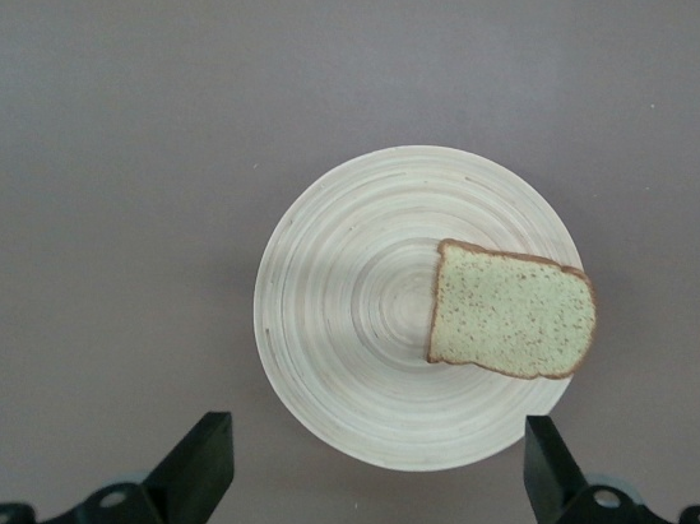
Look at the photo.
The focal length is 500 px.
- the bread located at (514, 314) lateral displacement from the fingertips: 10.0cm right
- the plate located at (347, 273) L/R of the gripper: left
- forward distance from fingertips along the tool axis to the plate located at (347, 273): 30.1cm
- fingertip approach offset of the bread located at (514, 314): 27.1cm
